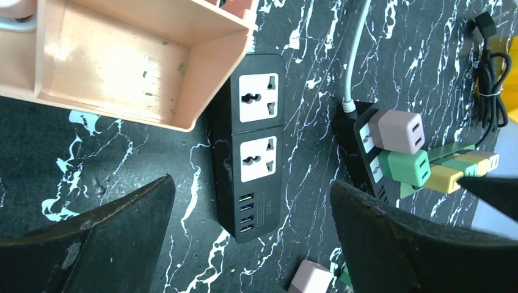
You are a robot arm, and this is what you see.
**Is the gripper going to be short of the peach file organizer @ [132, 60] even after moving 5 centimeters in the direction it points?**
yes

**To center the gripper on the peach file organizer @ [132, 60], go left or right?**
left

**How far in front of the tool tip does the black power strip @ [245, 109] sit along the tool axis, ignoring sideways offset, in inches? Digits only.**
2.5

